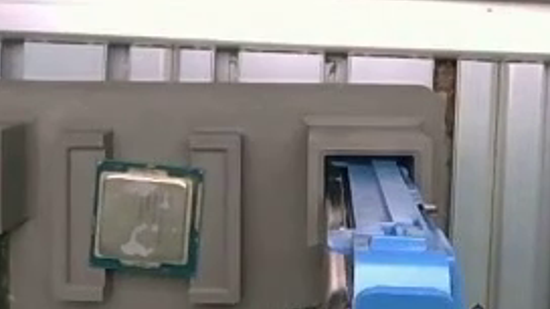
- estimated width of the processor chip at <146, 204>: 3.5 centimetres
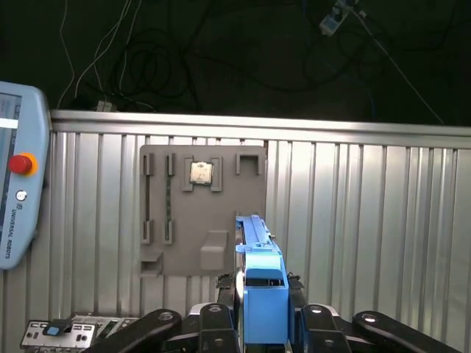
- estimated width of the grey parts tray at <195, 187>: 20.0 centimetres
